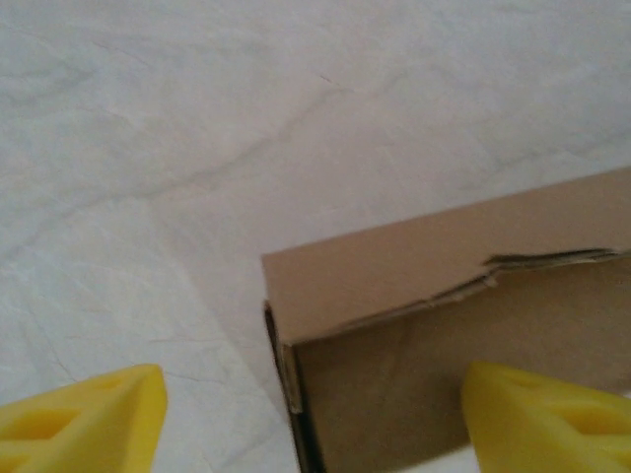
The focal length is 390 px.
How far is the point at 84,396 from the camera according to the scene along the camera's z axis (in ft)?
0.24

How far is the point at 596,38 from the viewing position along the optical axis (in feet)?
1.14

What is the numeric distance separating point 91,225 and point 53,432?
0.23 meters

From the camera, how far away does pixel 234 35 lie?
0.33 metres

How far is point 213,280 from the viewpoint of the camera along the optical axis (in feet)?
0.86

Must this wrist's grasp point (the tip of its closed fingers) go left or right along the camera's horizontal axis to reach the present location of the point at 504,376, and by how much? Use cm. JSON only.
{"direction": "right", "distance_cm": 4.0}

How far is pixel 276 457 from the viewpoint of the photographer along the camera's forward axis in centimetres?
23.1

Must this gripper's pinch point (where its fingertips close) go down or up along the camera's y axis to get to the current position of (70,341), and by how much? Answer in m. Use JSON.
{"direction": "down", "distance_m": 0.031}

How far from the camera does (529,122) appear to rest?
316 mm

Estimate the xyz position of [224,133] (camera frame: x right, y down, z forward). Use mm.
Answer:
(-66, -81, 300)

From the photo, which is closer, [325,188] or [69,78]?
[325,188]

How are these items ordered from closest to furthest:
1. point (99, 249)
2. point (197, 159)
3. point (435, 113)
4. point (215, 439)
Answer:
1. point (215, 439)
2. point (99, 249)
3. point (197, 159)
4. point (435, 113)

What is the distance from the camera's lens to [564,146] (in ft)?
1.02

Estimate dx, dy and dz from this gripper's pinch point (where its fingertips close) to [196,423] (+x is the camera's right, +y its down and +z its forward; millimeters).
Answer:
(-70, 78, 142)

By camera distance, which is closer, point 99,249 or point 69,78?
point 99,249

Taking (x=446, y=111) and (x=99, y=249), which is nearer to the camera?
(x=99, y=249)

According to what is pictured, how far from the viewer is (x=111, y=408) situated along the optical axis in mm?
71

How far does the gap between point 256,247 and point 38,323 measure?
149 millimetres

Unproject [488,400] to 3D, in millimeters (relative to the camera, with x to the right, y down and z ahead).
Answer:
(38, 35, 81)

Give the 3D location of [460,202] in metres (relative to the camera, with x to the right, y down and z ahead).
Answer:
(0.113, -0.027, 0.290)

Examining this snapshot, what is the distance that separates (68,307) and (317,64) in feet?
0.87

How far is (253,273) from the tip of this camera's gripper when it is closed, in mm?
178

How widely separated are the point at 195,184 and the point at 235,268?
0.233 ft

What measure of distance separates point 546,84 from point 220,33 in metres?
0.28

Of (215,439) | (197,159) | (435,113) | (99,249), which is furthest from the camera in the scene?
(435,113)

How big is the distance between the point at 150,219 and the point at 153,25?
18.0 cm

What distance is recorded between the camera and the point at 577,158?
0.31 m
